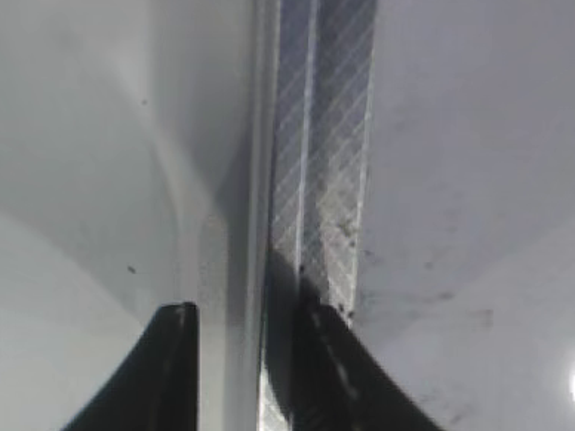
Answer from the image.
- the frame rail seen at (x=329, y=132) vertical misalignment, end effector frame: up by 4.1 cm
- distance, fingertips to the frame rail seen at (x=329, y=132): 4.3 cm
